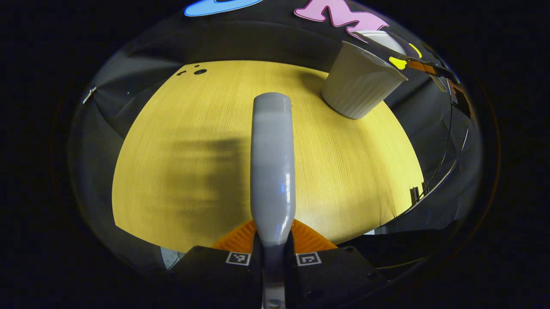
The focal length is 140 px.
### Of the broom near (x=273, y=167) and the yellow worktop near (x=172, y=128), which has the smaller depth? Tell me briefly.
The broom is in front.

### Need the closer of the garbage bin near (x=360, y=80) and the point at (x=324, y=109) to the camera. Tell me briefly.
The garbage bin near (x=360, y=80).

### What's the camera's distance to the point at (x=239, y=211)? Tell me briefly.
Depth: 0.197m.

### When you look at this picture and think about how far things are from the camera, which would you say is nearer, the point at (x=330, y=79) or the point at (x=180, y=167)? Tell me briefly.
I'd say the point at (x=180, y=167).

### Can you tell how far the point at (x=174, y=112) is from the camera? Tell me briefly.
Looks like 0.257m.

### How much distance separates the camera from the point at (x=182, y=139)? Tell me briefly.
Looks like 0.231m.

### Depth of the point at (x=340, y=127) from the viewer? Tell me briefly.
Estimated at 0.328m.

